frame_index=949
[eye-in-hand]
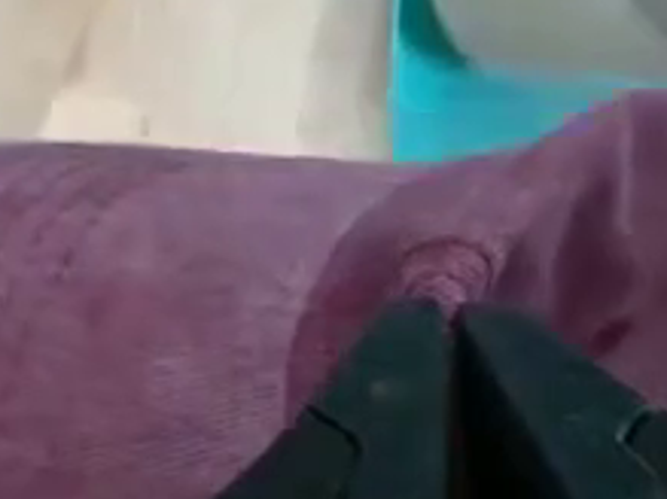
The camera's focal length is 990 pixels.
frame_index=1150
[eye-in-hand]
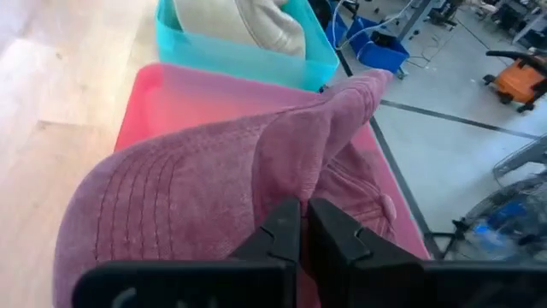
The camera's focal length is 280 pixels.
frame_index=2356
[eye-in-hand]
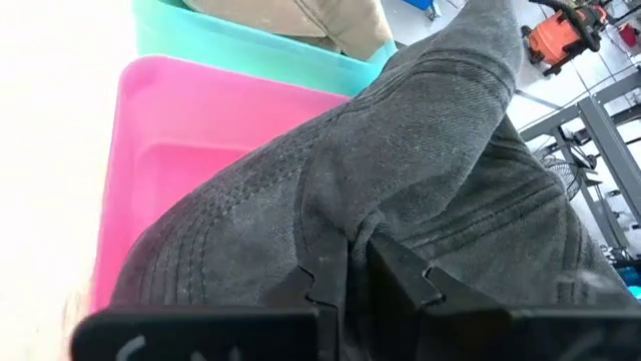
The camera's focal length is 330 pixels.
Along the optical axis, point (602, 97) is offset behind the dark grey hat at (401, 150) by 202 centimeters.
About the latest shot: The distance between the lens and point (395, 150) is 10 centimeters.
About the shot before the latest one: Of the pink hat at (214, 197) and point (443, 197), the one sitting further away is point (443, 197).
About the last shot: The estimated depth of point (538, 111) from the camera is 259 centimeters.
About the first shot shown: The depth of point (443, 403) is 8 centimeters.
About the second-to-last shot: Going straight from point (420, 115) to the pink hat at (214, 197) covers 235 centimeters.
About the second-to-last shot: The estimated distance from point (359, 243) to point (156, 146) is 10 centimeters.
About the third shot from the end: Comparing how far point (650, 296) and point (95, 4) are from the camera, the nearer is point (650, 296).
